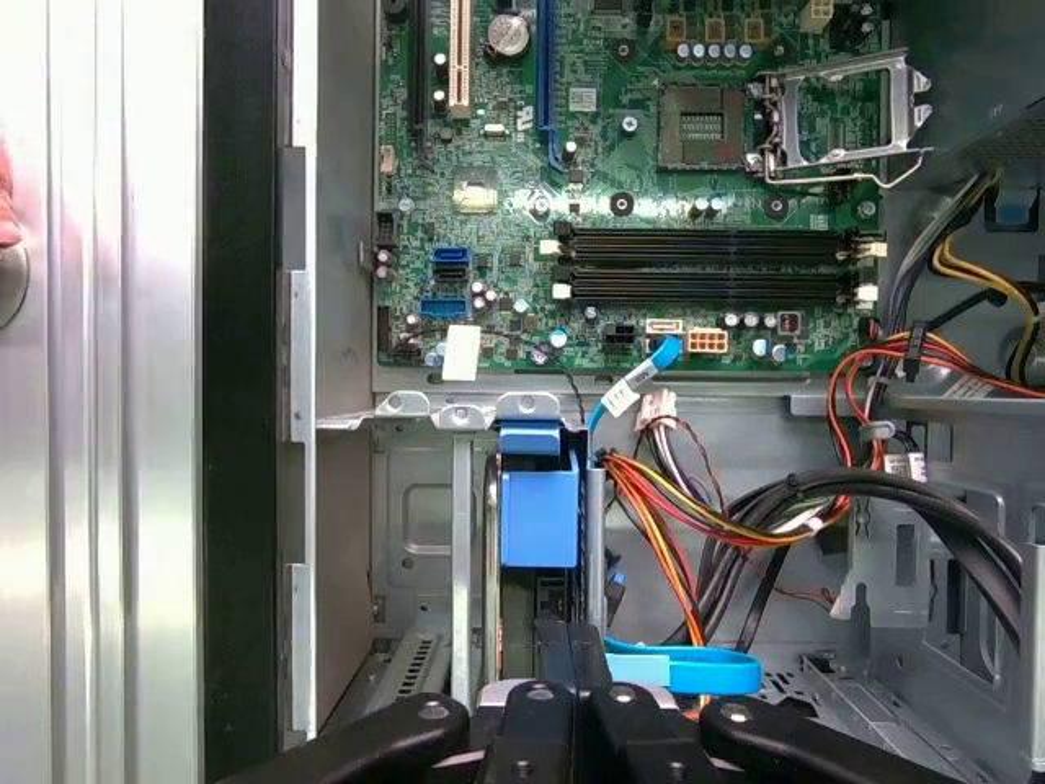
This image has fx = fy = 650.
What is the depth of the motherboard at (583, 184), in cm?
31.3
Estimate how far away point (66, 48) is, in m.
0.331
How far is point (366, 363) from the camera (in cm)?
31.2
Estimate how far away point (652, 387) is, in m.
0.320
